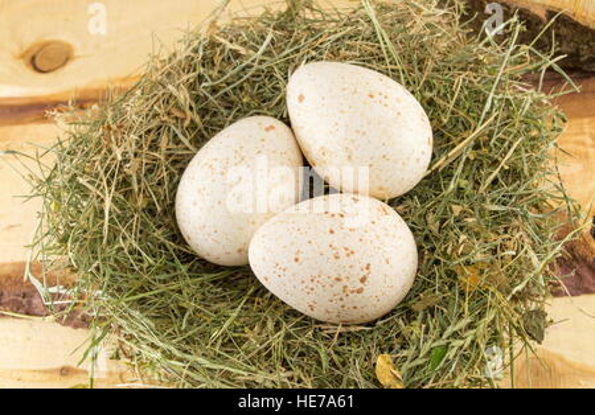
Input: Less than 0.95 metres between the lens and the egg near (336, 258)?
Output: yes
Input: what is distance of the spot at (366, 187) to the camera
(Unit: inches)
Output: That's 18.8 inches.
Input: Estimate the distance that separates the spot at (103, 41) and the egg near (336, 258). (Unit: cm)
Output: I'd say 19.5 centimetres.
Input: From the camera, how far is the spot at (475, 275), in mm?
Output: Somewhere near 460 millimetres.
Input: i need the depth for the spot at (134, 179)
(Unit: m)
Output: About 0.490 metres.
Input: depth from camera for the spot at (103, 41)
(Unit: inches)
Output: Around 23.1 inches.
